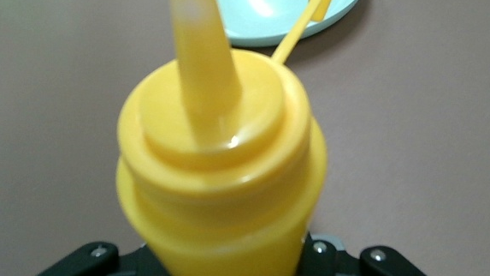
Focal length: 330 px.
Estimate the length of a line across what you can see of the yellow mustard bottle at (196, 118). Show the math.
True size ~ 5.2 cm
Edge pixels: (125, 101), (324, 151)
Size in pixels = sqrt((324 - 125)**2 + (151 - 101)**2) = 205 px
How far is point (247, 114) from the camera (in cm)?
7.2
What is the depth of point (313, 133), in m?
0.085
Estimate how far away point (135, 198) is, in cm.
7.9
